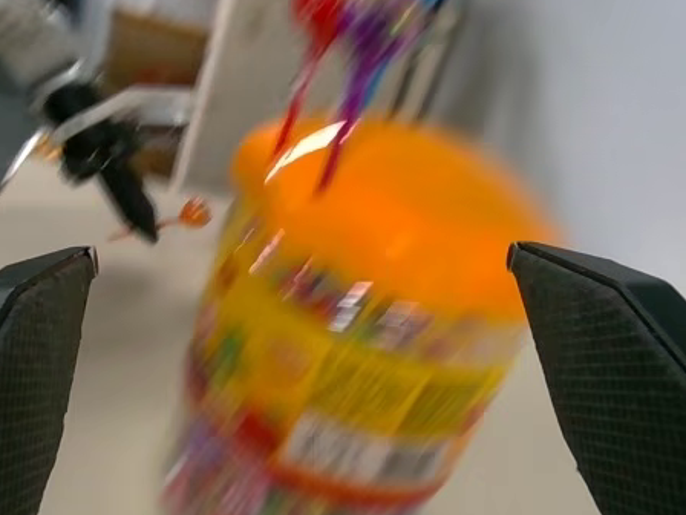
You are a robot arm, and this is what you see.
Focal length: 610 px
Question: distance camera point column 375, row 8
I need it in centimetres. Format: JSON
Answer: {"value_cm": 19.9}

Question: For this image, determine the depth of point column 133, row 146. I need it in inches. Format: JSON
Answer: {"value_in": 17.3}

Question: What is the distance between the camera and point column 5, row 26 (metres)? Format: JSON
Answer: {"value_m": 0.367}

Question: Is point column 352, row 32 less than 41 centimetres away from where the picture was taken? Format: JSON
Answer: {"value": true}

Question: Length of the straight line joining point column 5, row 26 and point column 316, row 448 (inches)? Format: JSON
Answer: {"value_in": 13.1}

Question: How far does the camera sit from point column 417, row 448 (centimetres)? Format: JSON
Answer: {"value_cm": 24.7}

